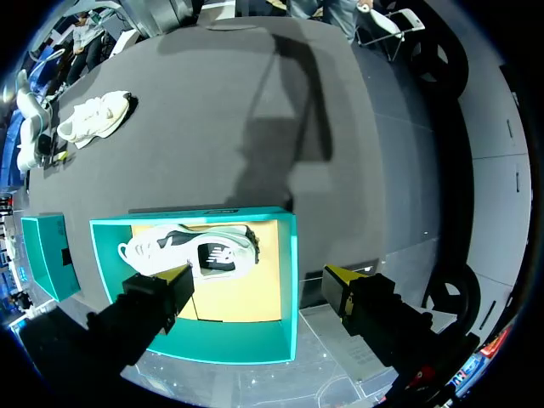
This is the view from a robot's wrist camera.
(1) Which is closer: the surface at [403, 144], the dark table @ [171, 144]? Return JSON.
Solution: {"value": "dark table @ [171, 144]"}
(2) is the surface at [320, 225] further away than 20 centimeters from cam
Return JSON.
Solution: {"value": true}
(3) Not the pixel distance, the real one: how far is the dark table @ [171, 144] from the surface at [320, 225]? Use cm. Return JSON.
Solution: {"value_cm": 38.4}
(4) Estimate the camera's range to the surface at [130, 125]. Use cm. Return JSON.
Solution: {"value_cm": 34.2}
